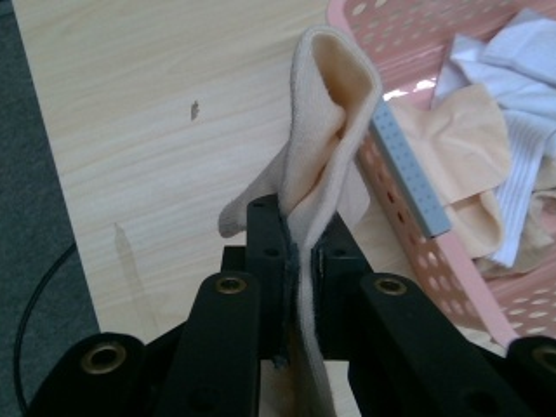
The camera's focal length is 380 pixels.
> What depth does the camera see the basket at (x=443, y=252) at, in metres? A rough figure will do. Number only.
0.18
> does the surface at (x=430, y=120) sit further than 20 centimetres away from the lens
Yes
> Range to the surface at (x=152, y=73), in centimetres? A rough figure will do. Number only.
29
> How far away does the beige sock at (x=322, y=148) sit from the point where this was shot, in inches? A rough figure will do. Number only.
4
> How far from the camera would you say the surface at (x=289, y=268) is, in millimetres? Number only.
88
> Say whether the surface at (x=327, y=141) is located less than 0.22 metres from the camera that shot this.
Yes
